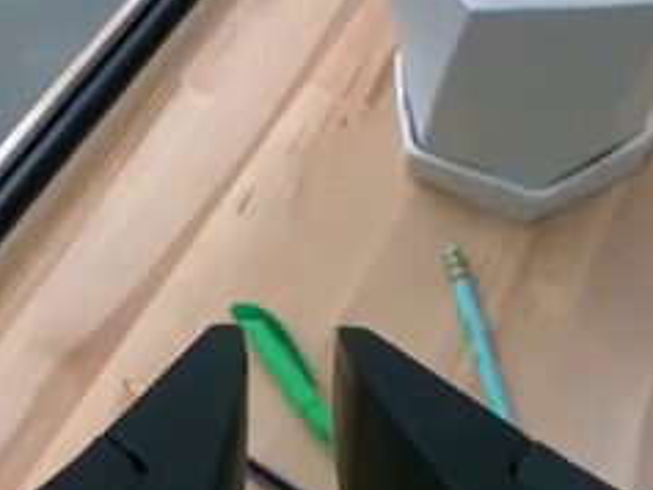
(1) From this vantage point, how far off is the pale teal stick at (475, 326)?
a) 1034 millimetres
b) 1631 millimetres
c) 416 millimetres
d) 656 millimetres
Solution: c) 416 millimetres
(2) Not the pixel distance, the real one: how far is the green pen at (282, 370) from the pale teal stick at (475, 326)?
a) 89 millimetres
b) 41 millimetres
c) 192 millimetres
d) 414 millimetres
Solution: a) 89 millimetres
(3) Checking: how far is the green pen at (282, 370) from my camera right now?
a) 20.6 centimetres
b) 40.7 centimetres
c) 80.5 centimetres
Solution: b) 40.7 centimetres
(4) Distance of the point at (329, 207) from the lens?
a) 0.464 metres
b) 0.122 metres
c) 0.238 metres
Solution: a) 0.464 metres
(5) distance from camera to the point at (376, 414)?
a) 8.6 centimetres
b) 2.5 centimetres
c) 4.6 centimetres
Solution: a) 8.6 centimetres
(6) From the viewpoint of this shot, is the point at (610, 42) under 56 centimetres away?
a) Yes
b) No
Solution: a) Yes
